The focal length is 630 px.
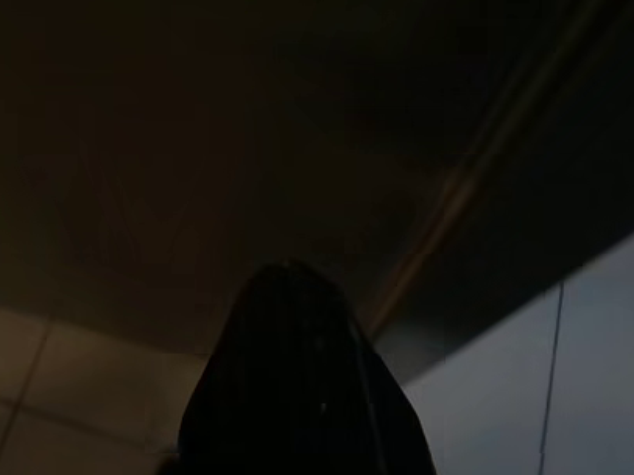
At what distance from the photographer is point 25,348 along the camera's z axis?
777 millimetres

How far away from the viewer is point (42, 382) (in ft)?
2.51

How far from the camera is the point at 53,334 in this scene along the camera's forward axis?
78.7cm

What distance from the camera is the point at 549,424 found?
0.77m

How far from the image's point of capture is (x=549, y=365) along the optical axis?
79.4 centimetres

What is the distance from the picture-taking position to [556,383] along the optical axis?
78.6cm

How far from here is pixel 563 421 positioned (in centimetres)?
77.0

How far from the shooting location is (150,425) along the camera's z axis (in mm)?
758

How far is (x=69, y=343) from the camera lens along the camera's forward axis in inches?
30.89
